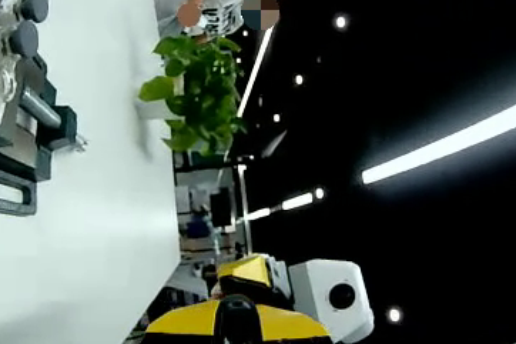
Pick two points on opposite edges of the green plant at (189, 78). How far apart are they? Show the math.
True size: about 29.6 cm
Opposite edges: (187, 35), (193, 147)
Size in pixels = sqrt((193 - 187)^2 + (147 - 35)^2) = 112 px
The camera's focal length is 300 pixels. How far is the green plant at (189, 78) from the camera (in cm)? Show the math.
Distance = focal length * true size / size in pixels = 300 * 29.6 / 112 = 79.3 cm
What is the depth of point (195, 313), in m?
0.100
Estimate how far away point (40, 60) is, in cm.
20.9
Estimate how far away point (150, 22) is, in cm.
106.3
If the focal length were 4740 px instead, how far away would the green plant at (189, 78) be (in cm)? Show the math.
Distance = focal length * true size / size in pixels = 4740 * 29.6 / 112 = 1252.7 cm
